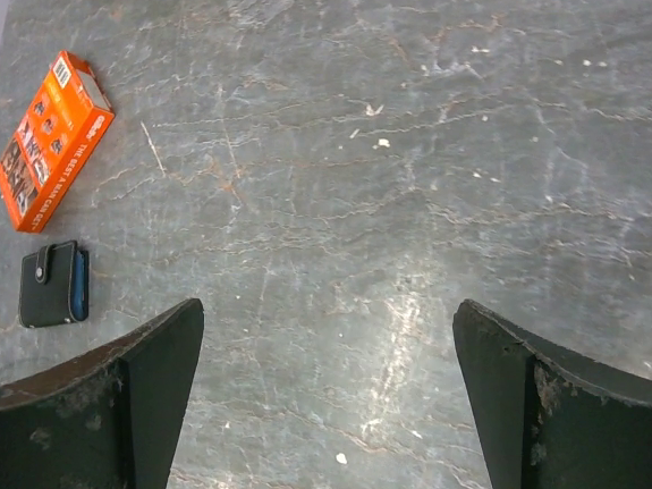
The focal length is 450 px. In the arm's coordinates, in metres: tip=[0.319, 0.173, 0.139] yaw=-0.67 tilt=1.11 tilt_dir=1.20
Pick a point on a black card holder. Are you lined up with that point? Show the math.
Black card holder: at (53, 295)
Going straight down, the gripper lands at: (439, 312)
Gap right in the image ≈ -0.386 m
Gap up in the image ≈ 0.022 m
Image right, in the arm's axes = (cos(yaw), sin(yaw)) = (cos(-0.67), sin(-0.67)) = (0.784, -0.621)
Image up, in the arm's axes = (-sin(yaw), cos(yaw)) = (0.621, 0.784)
Move = gap right × image right + gap up × image up = -0.386 × (0.784, -0.621) + 0.022 × (0.621, 0.784) = (-0.289, 0.257) m
Target = tip + move = (0.319, 0.173) + (-0.289, 0.257) = (0.030, 0.430) m
Length of the move = √((-0.289)² + 0.257²) = 0.387 m
Lined up (within 0.02 m)? 0.387 ≥ 0.02, so no
